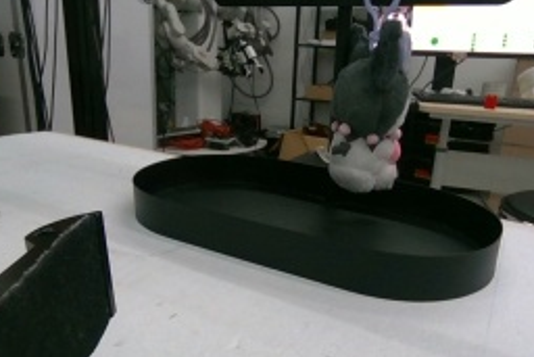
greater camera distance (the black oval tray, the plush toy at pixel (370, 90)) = black oval tray
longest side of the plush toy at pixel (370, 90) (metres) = 0.106
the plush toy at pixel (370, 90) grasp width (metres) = 0.056
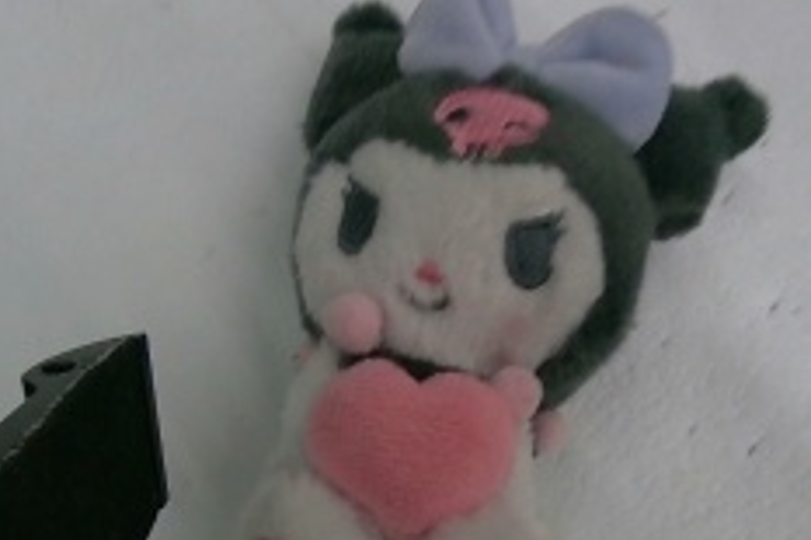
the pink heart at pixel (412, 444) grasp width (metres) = 0.028
